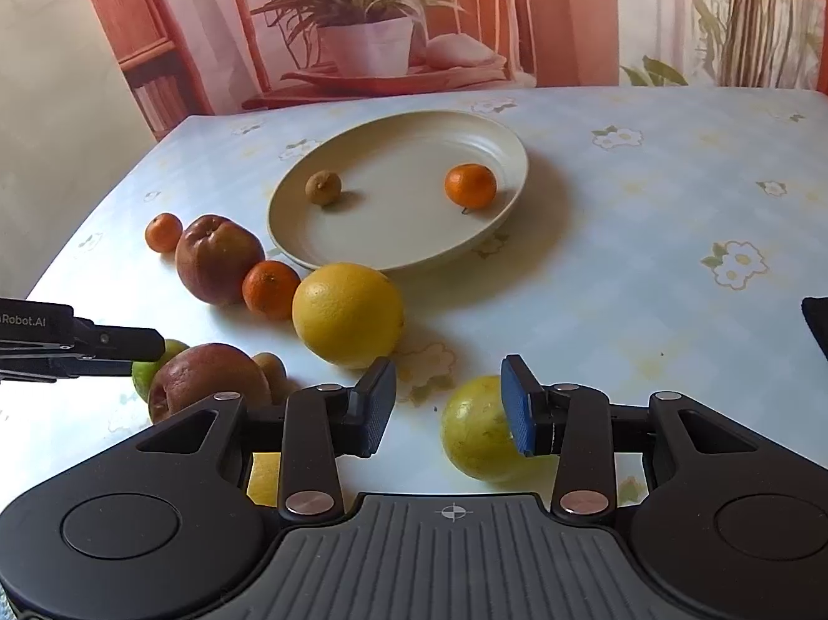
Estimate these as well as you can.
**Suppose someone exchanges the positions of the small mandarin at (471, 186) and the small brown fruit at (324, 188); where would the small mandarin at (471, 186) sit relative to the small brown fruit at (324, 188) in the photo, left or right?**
left

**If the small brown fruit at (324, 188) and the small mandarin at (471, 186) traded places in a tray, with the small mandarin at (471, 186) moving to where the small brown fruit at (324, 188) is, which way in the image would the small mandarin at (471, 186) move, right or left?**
left

